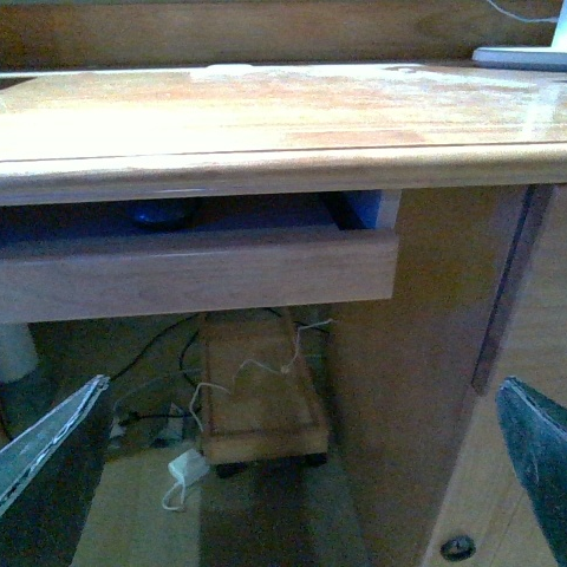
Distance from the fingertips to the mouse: twenty-three centimetres.
